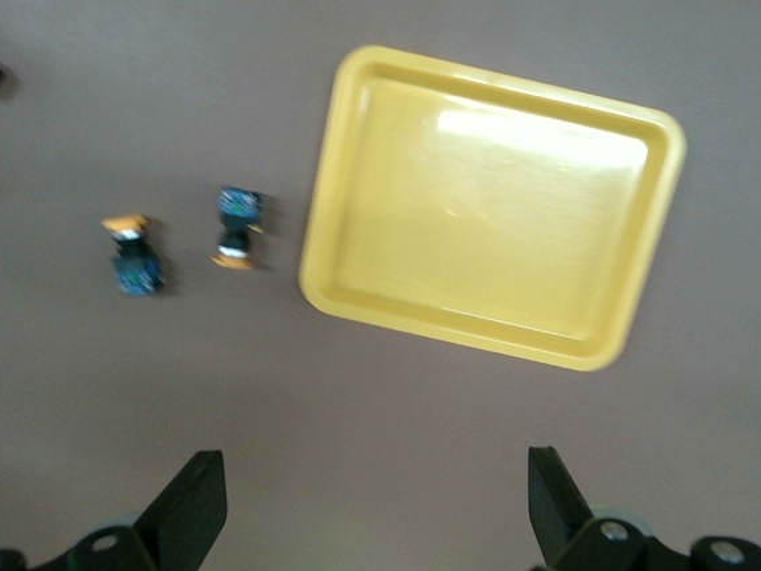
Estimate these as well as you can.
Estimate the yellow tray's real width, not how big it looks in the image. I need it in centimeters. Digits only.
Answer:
33.3
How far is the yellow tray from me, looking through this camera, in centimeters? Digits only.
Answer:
52.6
